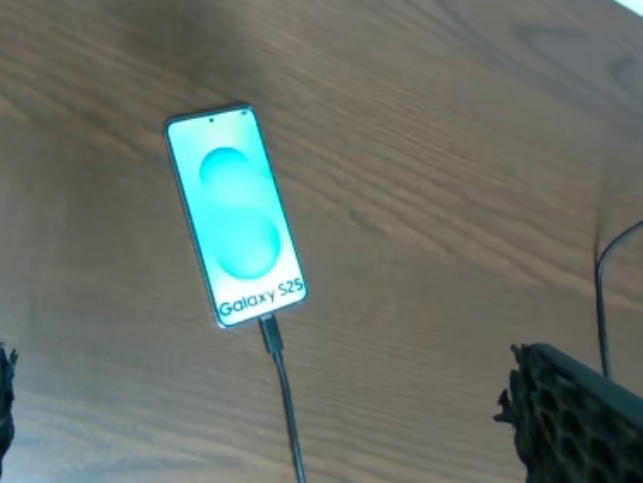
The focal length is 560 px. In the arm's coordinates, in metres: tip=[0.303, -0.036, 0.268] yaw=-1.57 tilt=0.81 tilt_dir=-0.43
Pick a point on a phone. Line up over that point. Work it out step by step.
Phone: pixel (239, 226)
Going straight down, the gripper lands at: (75, 337)
Gap right in the image ≈ 0.101 m
Gap up in the image ≈ 0.075 m
Image right, in the arm's axes = (cos(yaw), sin(yaw)) = (cos(-1.57), sin(-1.57)) = (0.001, -1.000)
Image up, in the arm's axes = (-sin(yaw), cos(yaw)) = (1.000, 0.001)
Move = gap right × image right + gap up × image up = 0.101 × (0.001, -1.000) + 0.075 × (1.000, 0.001) = (0.075, -0.101) m
Goal = tip + move = (0.303, -0.036) + (0.075, -0.101) = (0.378, -0.137) m
Distance to move = √(0.075² + (-0.101)²) = 0.126 m
Lined up to begin with (within 0.02 m)? 0.126 ≥ 0.02, so no
